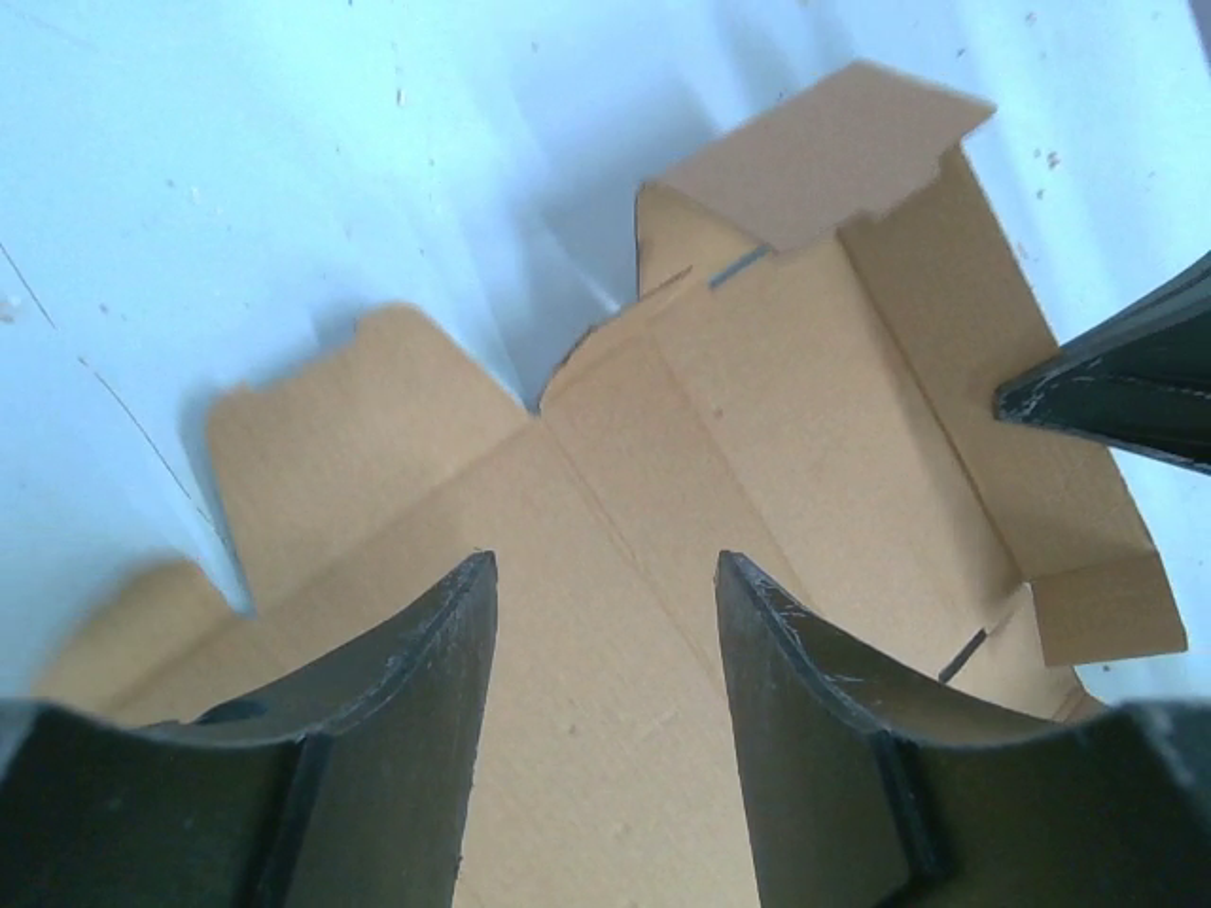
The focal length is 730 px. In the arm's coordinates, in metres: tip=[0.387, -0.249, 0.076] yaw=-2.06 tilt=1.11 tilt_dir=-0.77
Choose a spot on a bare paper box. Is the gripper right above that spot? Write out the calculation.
Bare paper box: at (625, 473)
Going straight down, the gripper lands at: (494, 569)
Offset right in the image ≈ 0.042 m
Offset up in the image ≈ 0.030 m
Image right, in the arm's axes = (cos(yaw), sin(yaw)) = (cos(-2.06), sin(-2.06)) = (-0.470, -0.883)
Image up, in the arm's axes = (-sin(yaw), cos(yaw)) = (0.883, -0.470)
Move = offset right × image right + offset up × image up = 0.042 × (-0.470, -0.883) + 0.030 × (0.883, -0.470) = (0.007, -0.051) m
New position = tip + move = (0.387, -0.249) + (0.007, -0.051) = (0.394, -0.300) m
Distance to move = √(0.007² + (-0.051)²) = 0.051 m
Lined up (within 0.02 m)? 0.051 ≥ 0.02, so no
